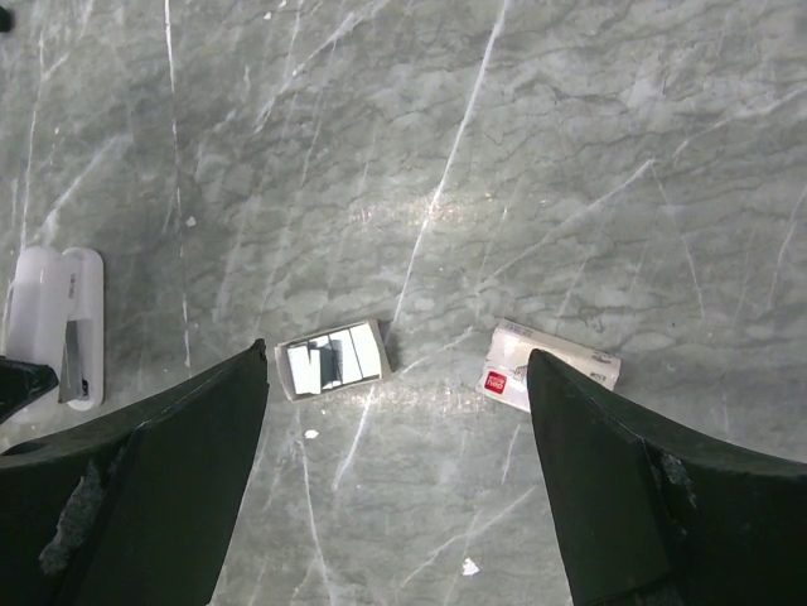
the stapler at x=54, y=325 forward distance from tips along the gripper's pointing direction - 0.093 m
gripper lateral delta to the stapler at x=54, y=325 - left 0.209 m
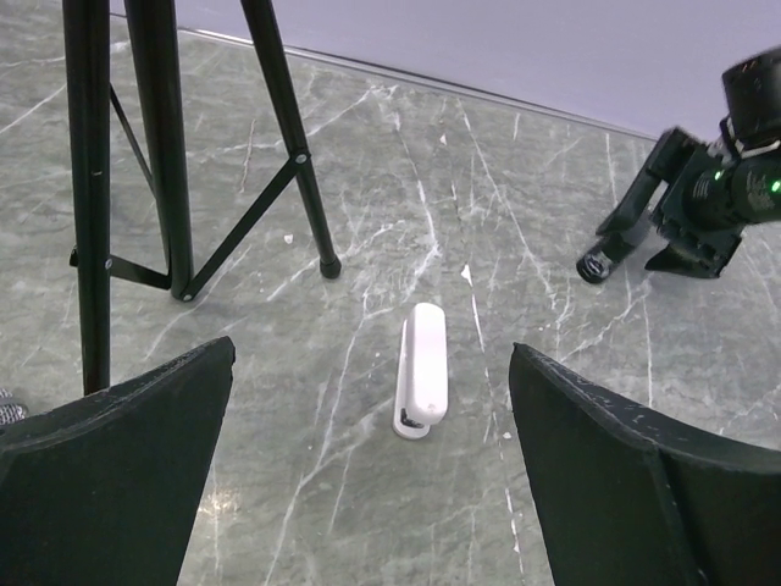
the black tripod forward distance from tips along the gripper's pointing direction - 0.123 m
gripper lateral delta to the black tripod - left 0.091 m
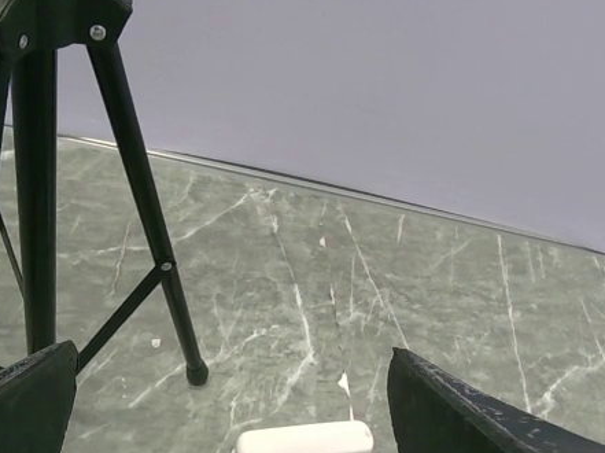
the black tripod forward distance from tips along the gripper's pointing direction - 0.106 m
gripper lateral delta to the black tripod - left 0.076 m
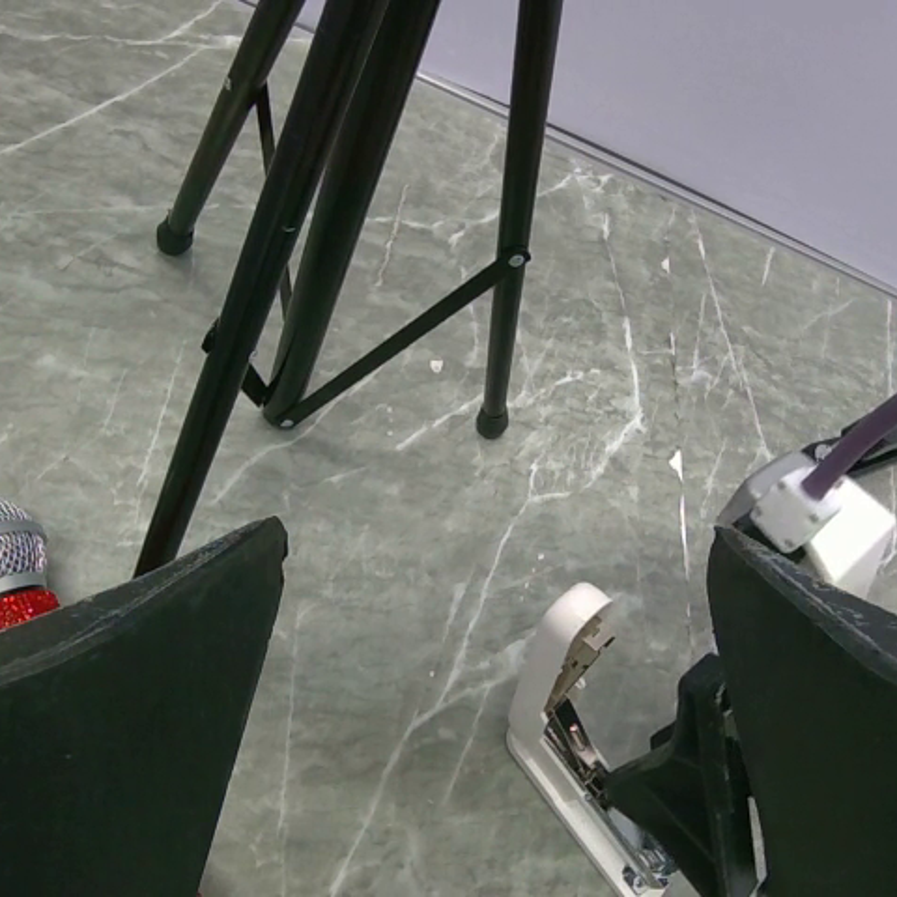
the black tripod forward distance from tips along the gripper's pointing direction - 0.116 m
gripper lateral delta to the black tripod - left 0.035 m
